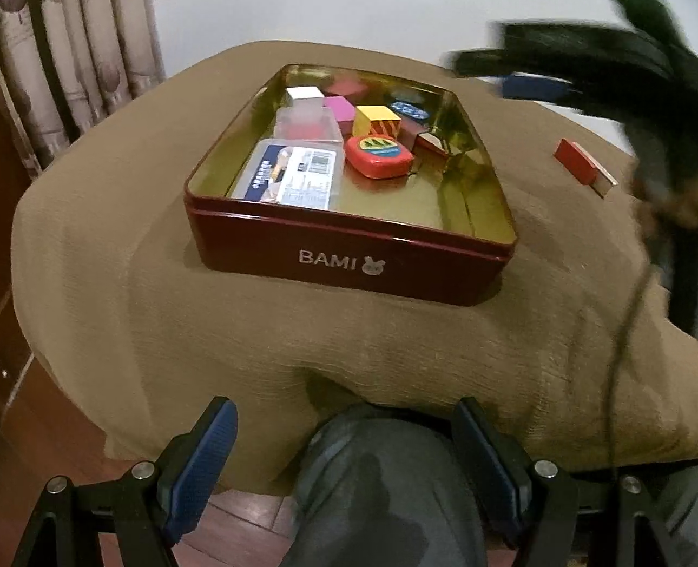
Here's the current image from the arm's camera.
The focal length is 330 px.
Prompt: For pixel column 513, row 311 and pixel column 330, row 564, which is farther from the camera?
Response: Pixel column 513, row 311

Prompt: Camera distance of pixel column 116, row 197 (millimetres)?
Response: Approx. 223 millimetres

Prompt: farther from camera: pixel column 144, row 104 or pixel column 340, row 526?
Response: Pixel column 144, row 104

